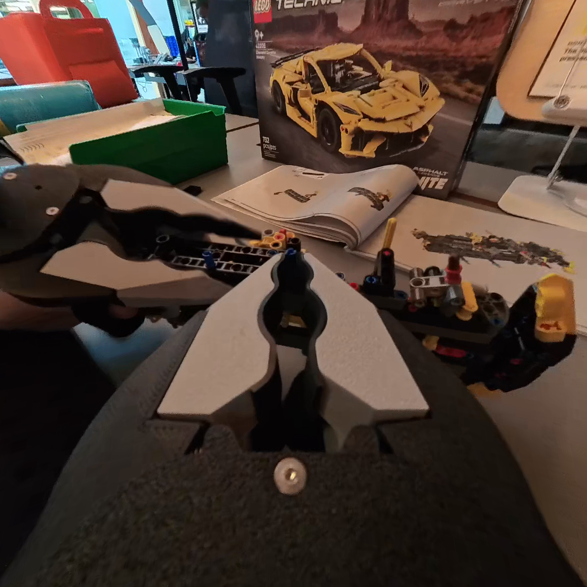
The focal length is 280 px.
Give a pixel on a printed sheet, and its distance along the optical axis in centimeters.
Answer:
(500, 252), 31.8 centimeters

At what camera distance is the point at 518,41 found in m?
0.309

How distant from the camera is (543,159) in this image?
218.3 centimetres

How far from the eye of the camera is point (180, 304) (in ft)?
0.494

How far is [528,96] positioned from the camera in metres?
0.313

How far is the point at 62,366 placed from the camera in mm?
215

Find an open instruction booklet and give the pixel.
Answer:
(322,199)

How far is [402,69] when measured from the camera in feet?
1.181

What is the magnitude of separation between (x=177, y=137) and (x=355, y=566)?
1.838 feet

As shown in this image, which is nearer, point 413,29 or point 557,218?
point 413,29

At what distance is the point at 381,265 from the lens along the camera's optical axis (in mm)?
148

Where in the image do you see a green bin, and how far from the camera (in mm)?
[151, 142], 434 mm

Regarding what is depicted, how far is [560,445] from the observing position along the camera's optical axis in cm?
17.6

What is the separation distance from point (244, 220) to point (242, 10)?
1331 mm

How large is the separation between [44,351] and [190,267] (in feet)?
0.562

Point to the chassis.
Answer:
(440, 298)

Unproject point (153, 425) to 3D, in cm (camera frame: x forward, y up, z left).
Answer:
(6.3, -2.9, 3.1)

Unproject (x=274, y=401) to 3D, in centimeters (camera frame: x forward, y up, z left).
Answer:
(20.3, -7.8, 1.4)

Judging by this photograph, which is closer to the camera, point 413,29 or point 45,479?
point 45,479

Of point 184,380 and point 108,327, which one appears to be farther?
point 108,327

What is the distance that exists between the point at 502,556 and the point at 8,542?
21.3 cm
